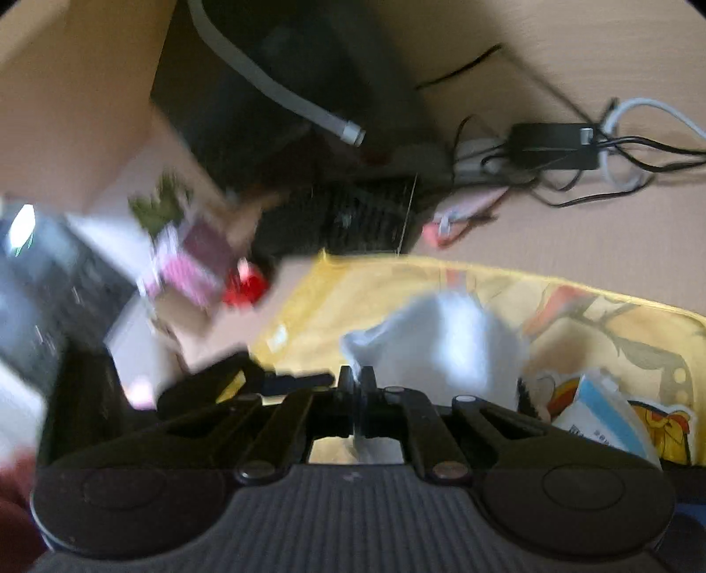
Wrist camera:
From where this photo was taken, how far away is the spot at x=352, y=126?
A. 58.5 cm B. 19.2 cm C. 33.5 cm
C
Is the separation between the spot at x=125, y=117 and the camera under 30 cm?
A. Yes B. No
B
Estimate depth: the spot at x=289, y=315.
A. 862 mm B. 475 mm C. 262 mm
B
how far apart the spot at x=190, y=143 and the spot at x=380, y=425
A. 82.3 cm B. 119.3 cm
A
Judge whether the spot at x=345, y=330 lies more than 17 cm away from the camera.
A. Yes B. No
A
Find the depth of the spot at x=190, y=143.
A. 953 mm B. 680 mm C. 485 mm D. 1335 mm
B
